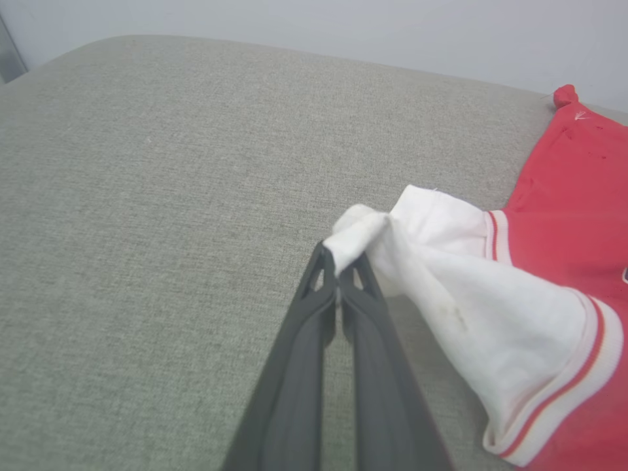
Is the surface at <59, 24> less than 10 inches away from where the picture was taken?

No

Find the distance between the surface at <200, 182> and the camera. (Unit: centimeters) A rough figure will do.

Roughly 21 centimeters.

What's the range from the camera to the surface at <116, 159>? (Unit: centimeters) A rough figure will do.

22 centimeters or so.

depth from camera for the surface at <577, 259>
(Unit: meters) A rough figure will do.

0.17 meters from the camera.

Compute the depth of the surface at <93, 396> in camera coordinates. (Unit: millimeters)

Looks like 139 millimeters.

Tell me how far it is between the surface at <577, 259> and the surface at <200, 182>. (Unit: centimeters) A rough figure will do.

Just about 23 centimeters.

